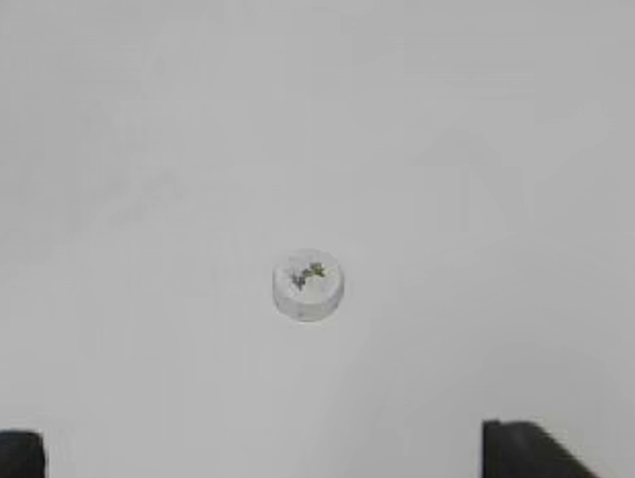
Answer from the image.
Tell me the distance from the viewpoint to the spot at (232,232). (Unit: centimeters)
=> It's roughly 45 cm from the lens.
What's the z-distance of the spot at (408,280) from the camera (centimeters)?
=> 44 cm or so.
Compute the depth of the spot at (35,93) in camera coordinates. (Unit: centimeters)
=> 51 cm from the camera.
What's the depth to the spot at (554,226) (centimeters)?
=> Its depth is about 46 cm.
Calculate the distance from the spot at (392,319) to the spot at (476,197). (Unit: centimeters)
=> About 8 cm, straight-line.
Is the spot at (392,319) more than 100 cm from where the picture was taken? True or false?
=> False.
